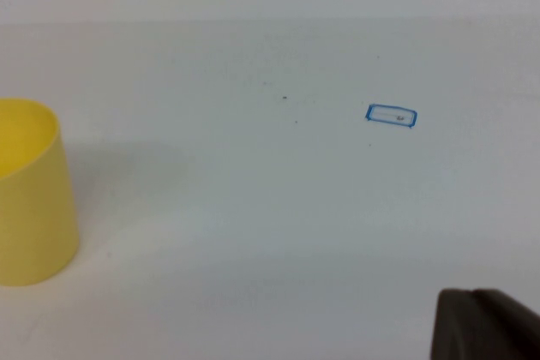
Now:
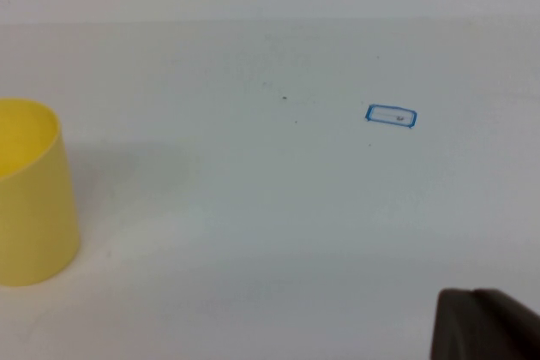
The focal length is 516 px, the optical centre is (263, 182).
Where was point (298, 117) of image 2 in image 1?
[298, 117]
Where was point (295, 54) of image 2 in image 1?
[295, 54]
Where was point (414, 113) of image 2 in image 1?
[414, 113]
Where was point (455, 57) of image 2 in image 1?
[455, 56]
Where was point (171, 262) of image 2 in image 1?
[170, 262]
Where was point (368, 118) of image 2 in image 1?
[368, 118]
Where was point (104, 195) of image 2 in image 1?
[103, 195]
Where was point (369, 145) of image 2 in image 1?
[370, 145]
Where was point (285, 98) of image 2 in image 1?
[285, 98]
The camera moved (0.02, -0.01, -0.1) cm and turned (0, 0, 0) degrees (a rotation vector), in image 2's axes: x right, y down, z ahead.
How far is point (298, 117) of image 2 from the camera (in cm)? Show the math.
Same point in image 1: (298, 117)
Lens distortion: small
With the camera's turn undone = (298, 117) rotated by (0, 0, 0) degrees = (298, 117)
Shift in x = 298 − 298 = 0 px, too small to triangulate
Depth by eye ≈ 39.5 cm
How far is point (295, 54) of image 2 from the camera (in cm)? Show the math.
Same point in image 1: (295, 54)
Lens distortion: small
With the camera's turn undone = (295, 54) rotated by (0, 0, 0) degrees = (295, 54)
Shift in x = 295 − 295 = 0 px, too small to triangulate
Depth by eye ≈ 47.1 cm
